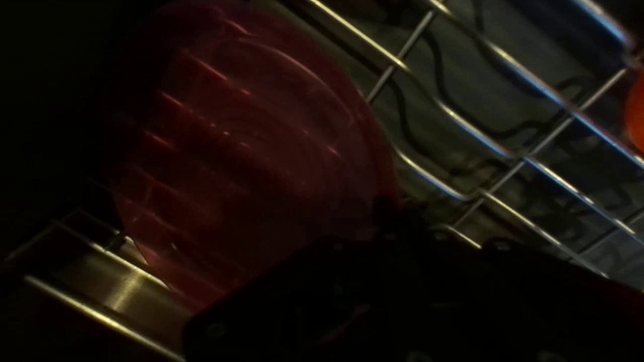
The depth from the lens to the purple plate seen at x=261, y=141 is 21.7 centimetres.
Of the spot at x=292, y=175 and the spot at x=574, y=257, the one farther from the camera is the spot at x=574, y=257.
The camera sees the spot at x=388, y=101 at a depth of 22.2 centimetres.
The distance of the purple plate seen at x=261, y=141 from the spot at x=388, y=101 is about 8.0 centimetres.
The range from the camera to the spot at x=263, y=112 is 21.0 centimetres.
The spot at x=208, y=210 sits 23.9 centimetres from the camera.
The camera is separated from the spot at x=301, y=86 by 19.6 centimetres.
